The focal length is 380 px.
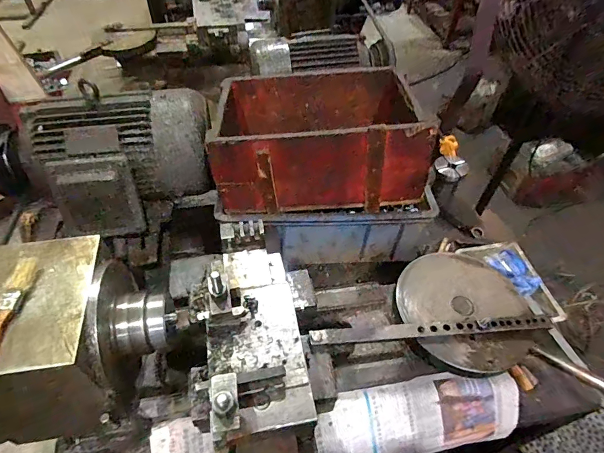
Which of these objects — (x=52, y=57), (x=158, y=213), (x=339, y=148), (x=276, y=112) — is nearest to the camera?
(x=339, y=148)

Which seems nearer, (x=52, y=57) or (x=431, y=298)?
(x=431, y=298)

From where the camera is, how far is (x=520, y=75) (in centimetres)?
221.6

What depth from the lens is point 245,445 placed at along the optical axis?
16.48 inches

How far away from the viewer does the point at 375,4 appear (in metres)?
1.205

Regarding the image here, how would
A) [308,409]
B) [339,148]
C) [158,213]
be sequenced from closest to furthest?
[308,409]
[339,148]
[158,213]

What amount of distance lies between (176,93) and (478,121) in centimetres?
219.5

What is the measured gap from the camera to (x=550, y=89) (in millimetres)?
2077

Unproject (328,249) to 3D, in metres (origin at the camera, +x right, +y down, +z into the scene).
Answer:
(0.051, 0.044, 0.750)

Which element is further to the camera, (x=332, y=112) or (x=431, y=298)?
(x=332, y=112)

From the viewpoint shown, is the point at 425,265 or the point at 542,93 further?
the point at 542,93

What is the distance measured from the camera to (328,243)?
2.428 ft

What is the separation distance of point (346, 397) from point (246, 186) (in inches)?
14.54

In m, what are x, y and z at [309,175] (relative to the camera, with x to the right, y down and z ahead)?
(0.012, -0.085, 0.643)

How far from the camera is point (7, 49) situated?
2.297 ft

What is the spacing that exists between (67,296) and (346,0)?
116.7 cm

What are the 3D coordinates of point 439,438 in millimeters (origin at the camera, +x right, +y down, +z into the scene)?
(203, 315, 574)

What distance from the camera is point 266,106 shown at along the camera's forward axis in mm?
796

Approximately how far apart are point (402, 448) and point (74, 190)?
2.058 ft

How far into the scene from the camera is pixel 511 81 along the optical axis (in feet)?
7.527

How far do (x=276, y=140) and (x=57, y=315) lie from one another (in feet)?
1.253

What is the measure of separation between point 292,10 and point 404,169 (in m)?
0.842

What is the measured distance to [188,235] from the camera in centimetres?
97.1
